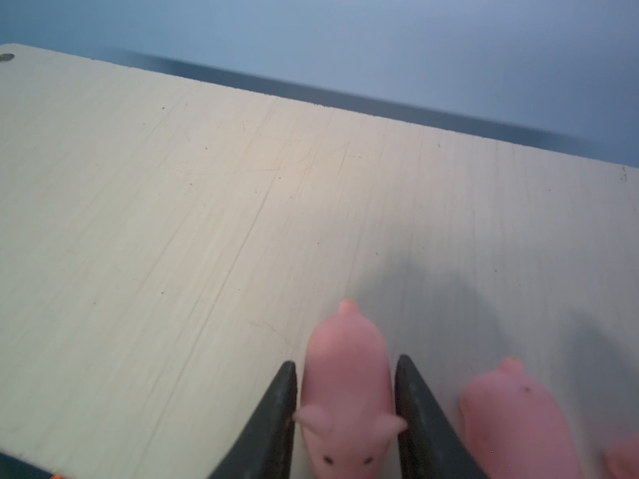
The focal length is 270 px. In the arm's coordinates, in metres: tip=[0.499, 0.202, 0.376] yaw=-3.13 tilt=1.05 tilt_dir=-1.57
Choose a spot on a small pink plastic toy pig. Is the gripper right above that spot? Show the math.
Small pink plastic toy pig: pixel (354, 448)
Going straight down, the gripper lands at: (335, 376)
Gap right in the image ≈ 0.005 m
Gap up in the image ≈ -0.018 m
Image right, in the arm's axes = (cos(yaw), sin(yaw)) = (cos(-3.13), sin(-3.13)) = (-1.000, -0.012)
Image up, in the arm's axes = (-sin(yaw), cos(yaw)) = (0.012, -1.000)
Move = gap right × image right + gap up × image up = 0.005 × (-1.000, -0.012) + (-0.018) × (0.012, -1.000) = (-0.005, 0.018) m
Target = tip + move = (0.499, 0.202) + (-0.005, 0.018) = (0.494, 0.220) m
Length of the move = √((-0.005)² + 0.018²) = 0.019 m
Lined up (within 0.02 m)? 0.019 < 0.02, so yes
